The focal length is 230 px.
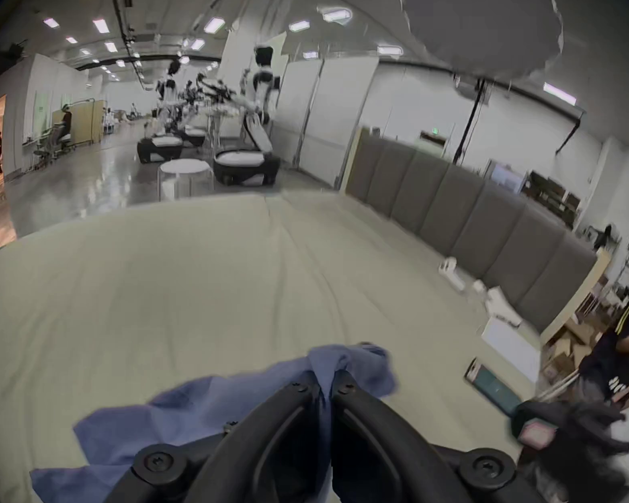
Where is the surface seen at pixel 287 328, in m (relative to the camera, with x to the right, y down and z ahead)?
(-0.047, 0.131, 0.375)

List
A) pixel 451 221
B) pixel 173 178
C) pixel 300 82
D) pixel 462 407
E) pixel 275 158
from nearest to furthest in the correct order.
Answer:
pixel 462 407 < pixel 451 221 < pixel 173 178 < pixel 275 158 < pixel 300 82

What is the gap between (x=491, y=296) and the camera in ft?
1.953

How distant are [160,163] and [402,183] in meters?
3.461

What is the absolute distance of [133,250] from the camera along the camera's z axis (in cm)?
45.1

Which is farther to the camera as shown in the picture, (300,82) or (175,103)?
(300,82)

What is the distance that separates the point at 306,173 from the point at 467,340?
10.559 ft

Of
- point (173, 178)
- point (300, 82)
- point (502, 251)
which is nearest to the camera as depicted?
point (502, 251)

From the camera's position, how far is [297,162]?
3.393m

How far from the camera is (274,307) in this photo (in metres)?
0.410

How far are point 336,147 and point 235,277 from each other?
2663 mm

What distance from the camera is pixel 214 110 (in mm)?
3087

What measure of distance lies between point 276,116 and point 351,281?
407.0cm

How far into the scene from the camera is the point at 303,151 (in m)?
3.230

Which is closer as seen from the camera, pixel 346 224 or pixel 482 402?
pixel 482 402

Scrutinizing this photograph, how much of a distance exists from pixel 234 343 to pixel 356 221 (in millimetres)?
662

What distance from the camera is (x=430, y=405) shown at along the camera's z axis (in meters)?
0.280

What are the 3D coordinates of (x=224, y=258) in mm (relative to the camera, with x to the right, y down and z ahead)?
(-210, 12, 507)

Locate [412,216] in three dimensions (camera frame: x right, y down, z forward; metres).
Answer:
(0.405, -0.153, 0.889)

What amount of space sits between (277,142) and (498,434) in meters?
4.265

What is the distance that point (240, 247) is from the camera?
0.557 m

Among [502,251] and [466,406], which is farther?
[502,251]

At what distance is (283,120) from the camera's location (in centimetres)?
352.3
